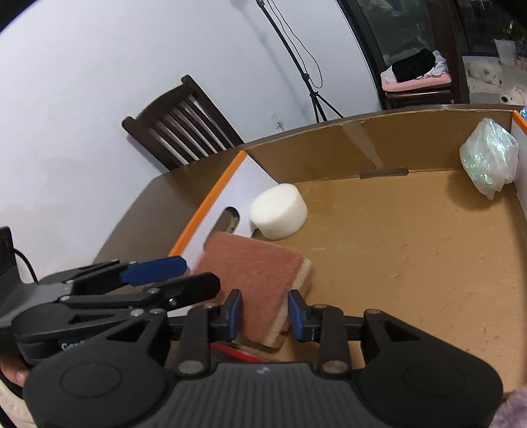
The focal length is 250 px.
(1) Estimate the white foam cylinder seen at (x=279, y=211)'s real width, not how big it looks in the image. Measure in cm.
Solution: 5.7
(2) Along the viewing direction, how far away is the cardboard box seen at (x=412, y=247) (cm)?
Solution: 17.6
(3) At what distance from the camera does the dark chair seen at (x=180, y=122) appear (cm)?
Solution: 81.2
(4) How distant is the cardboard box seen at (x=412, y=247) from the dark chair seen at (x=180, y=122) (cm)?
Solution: 89.1
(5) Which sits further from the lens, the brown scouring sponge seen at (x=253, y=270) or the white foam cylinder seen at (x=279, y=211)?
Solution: white foam cylinder
